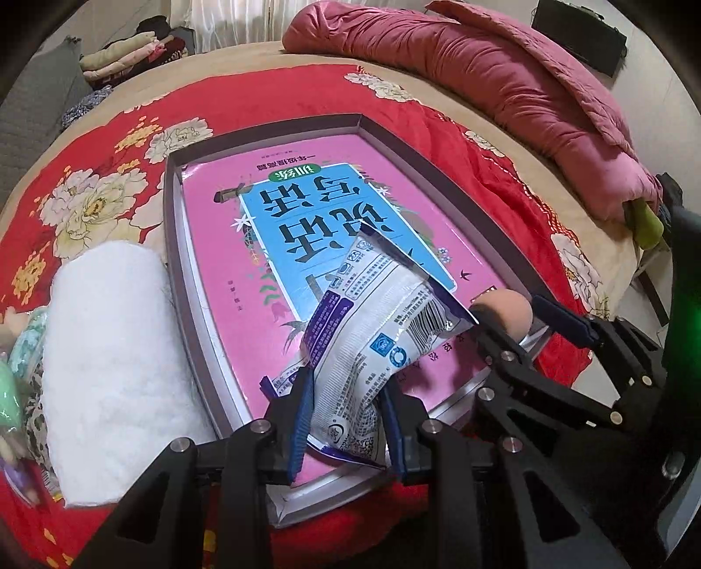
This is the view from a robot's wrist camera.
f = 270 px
Is the surface at (384, 270) or is the surface at (538, 367) the farther one from the camera? the surface at (538, 367)
Estimate the distance between the camera and the surface at (238, 273). (in m) around 0.168 meters
Compared with the surface at (498, 168), is the surface at (344, 461) farther from the camera? no
